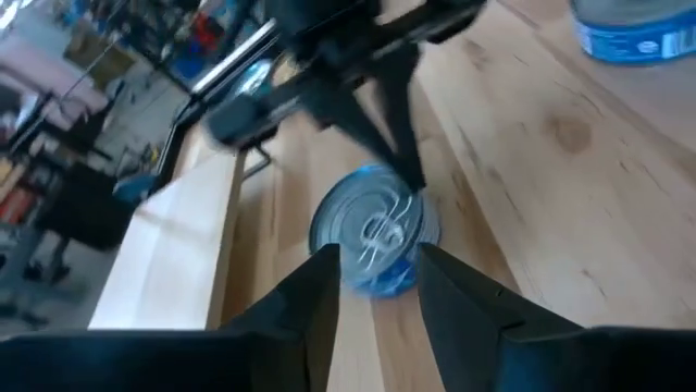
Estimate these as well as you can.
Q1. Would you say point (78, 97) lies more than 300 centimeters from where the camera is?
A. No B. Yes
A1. B.

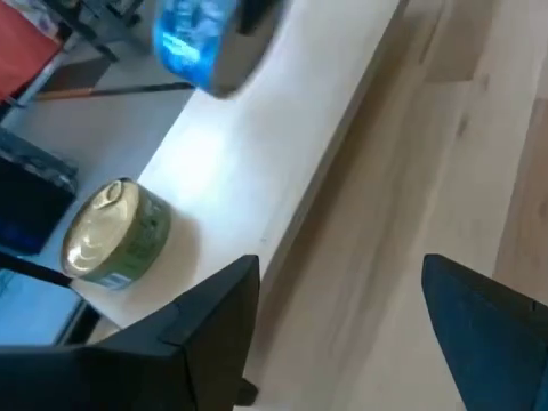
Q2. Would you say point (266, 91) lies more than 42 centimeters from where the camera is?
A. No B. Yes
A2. A.

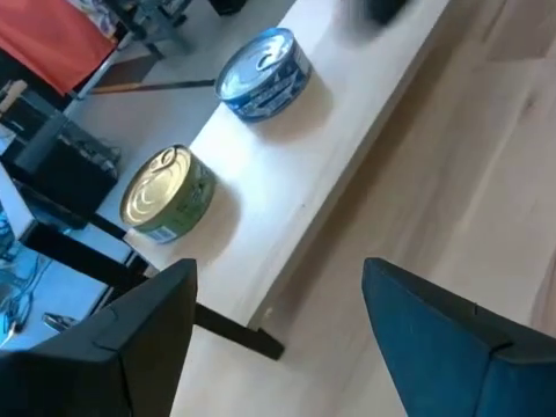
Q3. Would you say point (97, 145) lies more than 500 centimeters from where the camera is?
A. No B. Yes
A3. A.

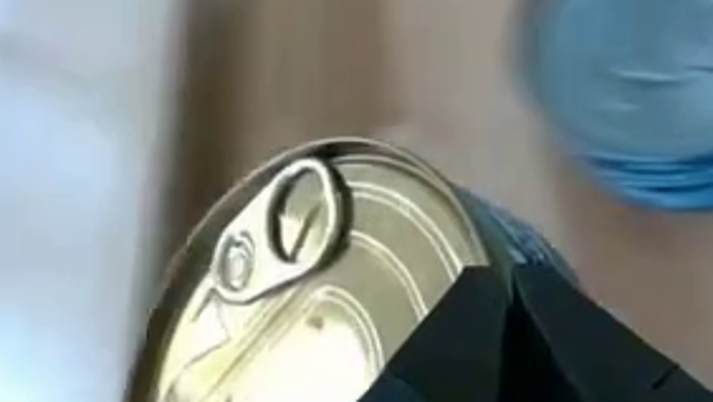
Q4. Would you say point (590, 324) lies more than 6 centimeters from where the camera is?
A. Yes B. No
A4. A.

